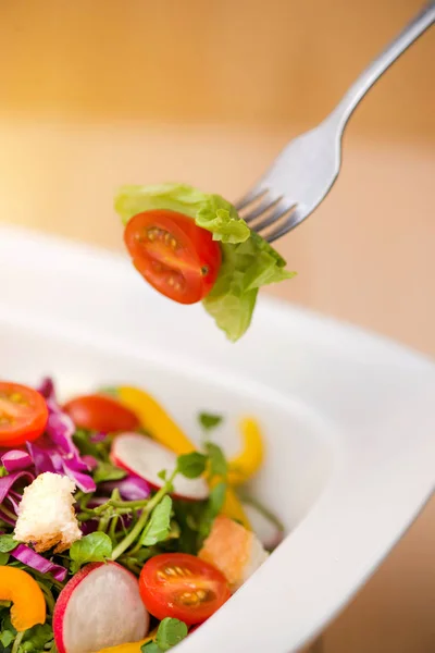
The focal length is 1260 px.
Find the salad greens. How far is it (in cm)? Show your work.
Pixel: (233, 241)
Opposite edges: (157, 186), (257, 293)
Apparent size = √((257 - 157)² + (293 - 186)²) = 146 px
Real size ≈ 4.3 cm
Distance = focal length × real size / apparent size = 1260 × 4.3 / 146 = 37.1 cm
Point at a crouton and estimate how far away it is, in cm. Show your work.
Pixel: (48, 514)
Opposite edges: (45, 550), (51, 473)
Apparent size = √((51 - 45)² + (550 - 473)²) = 77 px
Real size ≈ 2.0 cm
Distance = focal length × real size / apparent size = 1260 × 2.0 / 77 = 32.7 cm
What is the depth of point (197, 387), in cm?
44.0
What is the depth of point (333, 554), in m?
0.337
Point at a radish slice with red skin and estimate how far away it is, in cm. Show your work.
Pixel: (154, 463)
Opposite edges: (114, 440), (207, 496)
Apparent size = √((207 - 114)² + (496 - 440)²) = 109 px
Real size ≈ 3.4 cm
Distance = focal length × real size / apparent size = 1260 × 3.4 / 109 = 39.3 cm
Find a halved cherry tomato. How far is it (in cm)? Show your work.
Pixel: (173, 254)
Opposite edges: (133, 217), (210, 288)
Apparent size = √((210 - 133)² + (288 - 217)²) = 105 px
Real size ≈ 3.1 cm
Distance = focal length × real size / apparent size = 1260 × 3.1 / 105 = 37.2 cm
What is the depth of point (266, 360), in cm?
43.1
